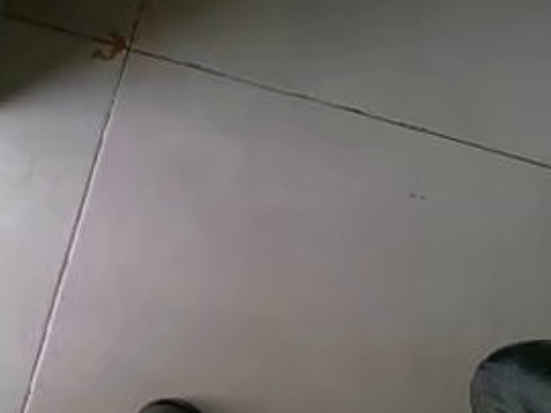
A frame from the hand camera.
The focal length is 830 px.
[request] What's the depth to the point at 474,204? Measure in metres. No need to be exact. Just the number.
[reply] 0.73
[request] distance from camera to the point at 108,202? Measure in metres. No need to be exact. Just the number.
[reply] 0.68
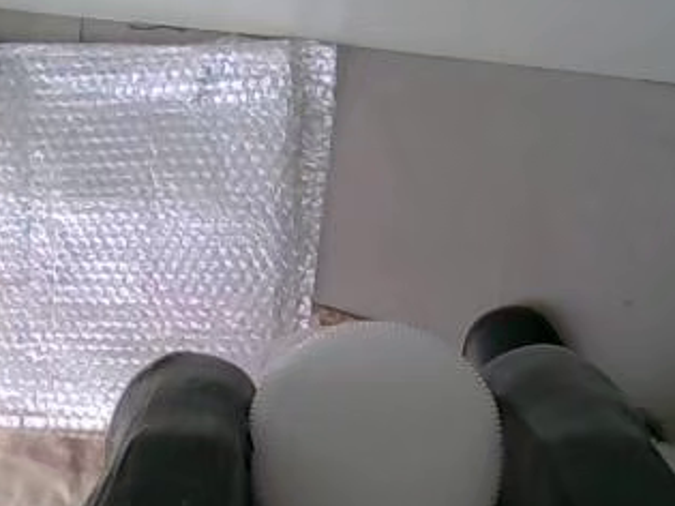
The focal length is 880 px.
[request] What's the depth to the tiled floor @ 538,185? Measure in metres. No need to be exact. Just the number.
[reply] 0.60
[request] distance from camera to the point at 631,164? Measure in metres. No need to be exact. Just the number.
[reply] 0.59
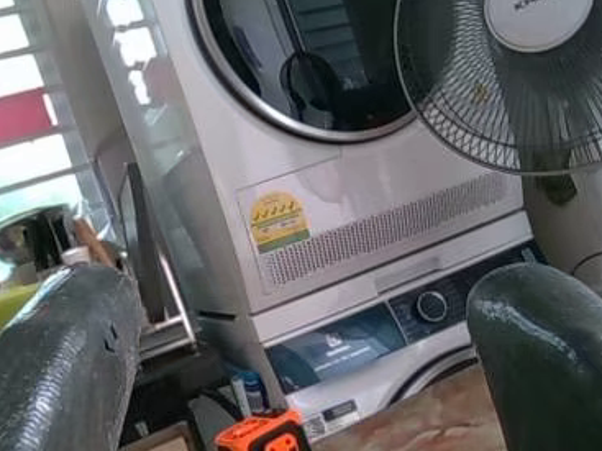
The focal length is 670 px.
[request] What's the depth to the washing machine @ 276,87? Measure in metres. No need to be exact. Just the number.
[reply] 1.04
[request] distance from camera to the point at 314,366? Measure in metres. No need to be exact. Just the number.
[reply] 0.98
